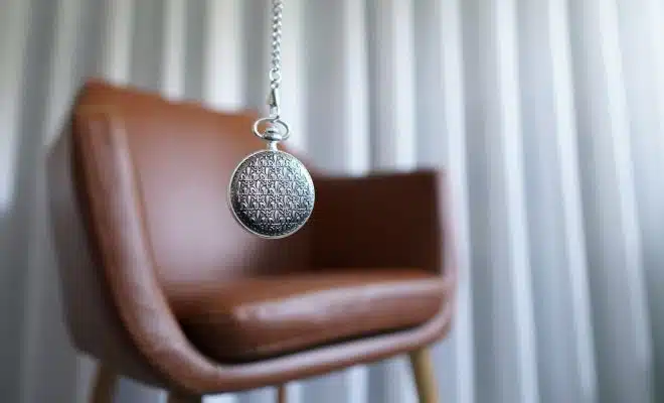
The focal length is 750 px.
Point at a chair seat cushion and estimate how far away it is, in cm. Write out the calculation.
Location: (306, 309)
Opposite edges: (183, 325), (443, 293)
Size in the image = sqrt((443 - 183)**2 + (325 - 293)**2) = 262 px
Real size ~ 42.2 cm
Distance = focal length * real size / size in the image = 750 * 42.2 / 262 = 120.8 cm
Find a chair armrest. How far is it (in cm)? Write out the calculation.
Location: (379, 221)
Opposite edges: (312, 226), (444, 217)
Size in the image = sqrt((444 - 312)**2 + (226 - 217)**2) = 132 px
Real size ~ 29.7 cm
Distance = focal length * real size / size in the image = 750 * 29.7 / 132 = 168.8 cm
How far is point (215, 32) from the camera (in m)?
2.133
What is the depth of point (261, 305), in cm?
114.9
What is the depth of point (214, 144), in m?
1.814
